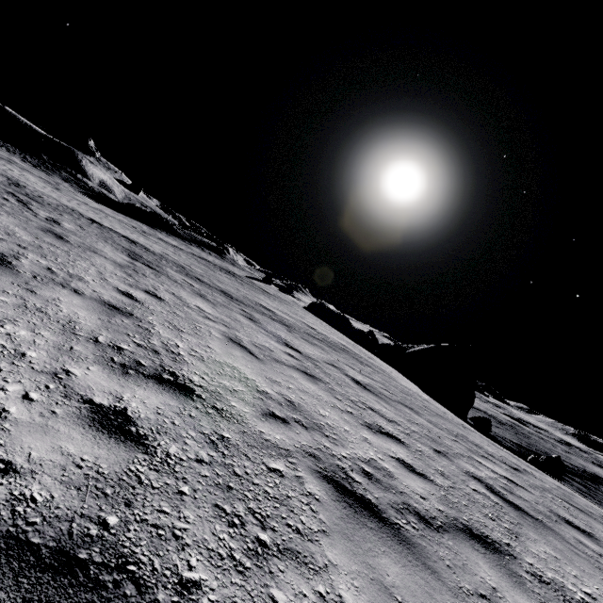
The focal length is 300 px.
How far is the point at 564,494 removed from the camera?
8.39m

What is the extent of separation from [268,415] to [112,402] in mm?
1866

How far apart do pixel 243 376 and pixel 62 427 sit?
2.84m

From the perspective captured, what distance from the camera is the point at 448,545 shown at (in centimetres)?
306

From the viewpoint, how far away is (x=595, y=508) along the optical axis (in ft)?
28.4

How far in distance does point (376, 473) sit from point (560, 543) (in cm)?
342

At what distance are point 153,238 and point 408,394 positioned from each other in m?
22.0

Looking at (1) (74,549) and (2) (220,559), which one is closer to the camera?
(1) (74,549)

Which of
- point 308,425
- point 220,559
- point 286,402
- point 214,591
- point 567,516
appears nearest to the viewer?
point 214,591

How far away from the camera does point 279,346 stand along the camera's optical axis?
8469 millimetres

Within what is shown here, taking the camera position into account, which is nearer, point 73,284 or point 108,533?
point 108,533

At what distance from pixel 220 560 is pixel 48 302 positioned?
12.2 feet

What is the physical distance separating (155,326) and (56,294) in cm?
137

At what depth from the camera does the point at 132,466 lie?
2.05 m

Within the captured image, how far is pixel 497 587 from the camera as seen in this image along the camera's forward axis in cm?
280

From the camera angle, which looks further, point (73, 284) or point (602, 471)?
point (602, 471)

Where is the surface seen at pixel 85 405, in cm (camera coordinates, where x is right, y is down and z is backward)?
(-171, 82, -239)

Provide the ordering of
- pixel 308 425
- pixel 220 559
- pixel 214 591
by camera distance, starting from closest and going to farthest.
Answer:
pixel 214 591
pixel 220 559
pixel 308 425

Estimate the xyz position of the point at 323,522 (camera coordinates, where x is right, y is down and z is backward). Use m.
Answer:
(0.18, 1.81, -2.48)

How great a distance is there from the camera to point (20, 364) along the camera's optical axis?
8.10ft

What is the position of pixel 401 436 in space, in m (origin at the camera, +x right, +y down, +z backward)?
(1.96, 2.65, -5.90)

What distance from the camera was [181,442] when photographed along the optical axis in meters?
2.54

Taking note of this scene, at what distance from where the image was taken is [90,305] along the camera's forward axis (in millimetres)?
4414
